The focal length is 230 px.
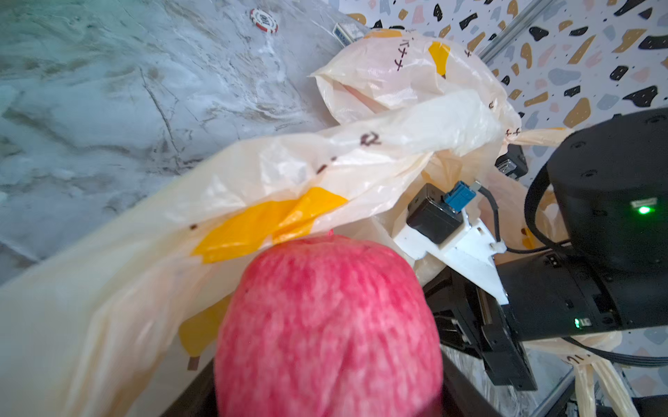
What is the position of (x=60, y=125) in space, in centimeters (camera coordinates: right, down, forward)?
(-19.6, -6.2, 16.9)

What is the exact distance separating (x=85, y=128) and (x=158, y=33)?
131mm

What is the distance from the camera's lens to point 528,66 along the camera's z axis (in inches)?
25.06

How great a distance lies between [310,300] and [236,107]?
0.254 meters

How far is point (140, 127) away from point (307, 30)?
313mm

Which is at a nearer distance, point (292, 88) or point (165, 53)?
point (165, 53)

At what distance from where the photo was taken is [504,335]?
0.149m

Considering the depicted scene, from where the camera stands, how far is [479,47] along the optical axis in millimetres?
674

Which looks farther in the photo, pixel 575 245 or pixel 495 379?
pixel 495 379

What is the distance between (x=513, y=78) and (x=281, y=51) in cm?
69.3

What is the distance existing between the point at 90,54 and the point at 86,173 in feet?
0.361

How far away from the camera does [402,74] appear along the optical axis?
247 millimetres

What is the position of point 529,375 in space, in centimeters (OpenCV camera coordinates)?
(13.5, 10.0, 15.7)

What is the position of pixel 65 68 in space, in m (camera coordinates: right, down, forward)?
(-0.209, -0.111, 0.185)

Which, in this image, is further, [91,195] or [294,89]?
[294,89]

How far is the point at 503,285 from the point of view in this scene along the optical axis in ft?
0.562

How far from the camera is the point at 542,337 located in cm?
15.3

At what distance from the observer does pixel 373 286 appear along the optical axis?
0.209 feet

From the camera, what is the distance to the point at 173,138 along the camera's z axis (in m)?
0.207

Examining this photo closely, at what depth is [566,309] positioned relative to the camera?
14.5cm

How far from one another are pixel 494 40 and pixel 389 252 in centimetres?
88.8

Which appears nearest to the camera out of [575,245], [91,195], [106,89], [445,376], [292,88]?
[445,376]

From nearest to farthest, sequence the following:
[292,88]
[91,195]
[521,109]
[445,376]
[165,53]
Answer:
[445,376] → [91,195] → [165,53] → [292,88] → [521,109]
